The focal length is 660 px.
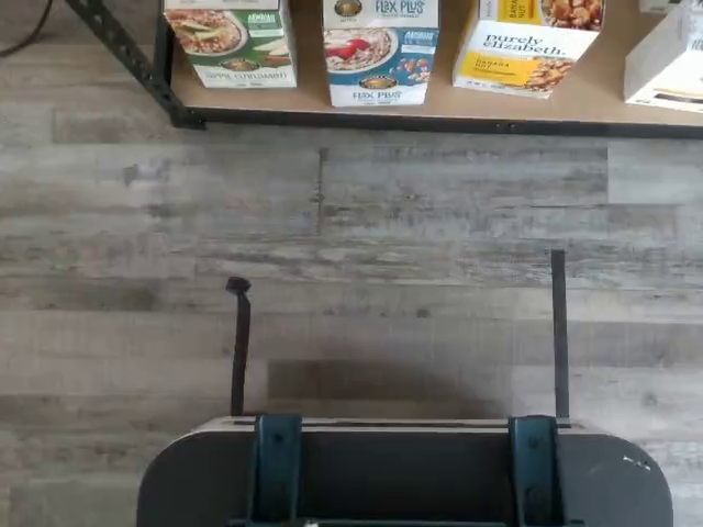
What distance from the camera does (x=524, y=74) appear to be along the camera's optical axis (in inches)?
32.63

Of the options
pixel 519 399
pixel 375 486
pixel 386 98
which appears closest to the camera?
pixel 375 486

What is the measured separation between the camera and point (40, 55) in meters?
1.000

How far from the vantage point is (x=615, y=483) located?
0.623 m

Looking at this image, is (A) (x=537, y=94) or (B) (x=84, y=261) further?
(B) (x=84, y=261)

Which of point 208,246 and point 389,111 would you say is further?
point 208,246

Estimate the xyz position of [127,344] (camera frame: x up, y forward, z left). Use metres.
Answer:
(-0.100, 0.966, 0.338)

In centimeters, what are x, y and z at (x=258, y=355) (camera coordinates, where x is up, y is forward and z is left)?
(-11.6, 96.1, 14.9)

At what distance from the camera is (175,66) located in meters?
0.915

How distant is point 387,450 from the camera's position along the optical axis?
0.625 m

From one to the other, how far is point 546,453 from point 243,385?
49.3 centimetres

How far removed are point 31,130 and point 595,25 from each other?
0.793m

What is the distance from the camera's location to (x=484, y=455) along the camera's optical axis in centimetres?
62.2

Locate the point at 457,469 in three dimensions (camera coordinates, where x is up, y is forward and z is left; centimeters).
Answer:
(-18.1, 62.2, -9.0)

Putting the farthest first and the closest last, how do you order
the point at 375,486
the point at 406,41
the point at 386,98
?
1. the point at 386,98
2. the point at 406,41
3. the point at 375,486

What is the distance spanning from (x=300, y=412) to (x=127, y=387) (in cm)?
25.2

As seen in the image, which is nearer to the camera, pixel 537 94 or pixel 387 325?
pixel 537 94

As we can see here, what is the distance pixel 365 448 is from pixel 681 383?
1.819 feet

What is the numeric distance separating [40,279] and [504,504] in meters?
0.729

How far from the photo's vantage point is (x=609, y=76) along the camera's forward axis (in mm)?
916

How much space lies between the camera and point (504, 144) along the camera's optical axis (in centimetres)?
97.8

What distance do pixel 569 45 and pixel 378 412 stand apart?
1.770 feet

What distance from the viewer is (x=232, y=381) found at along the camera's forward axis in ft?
3.147
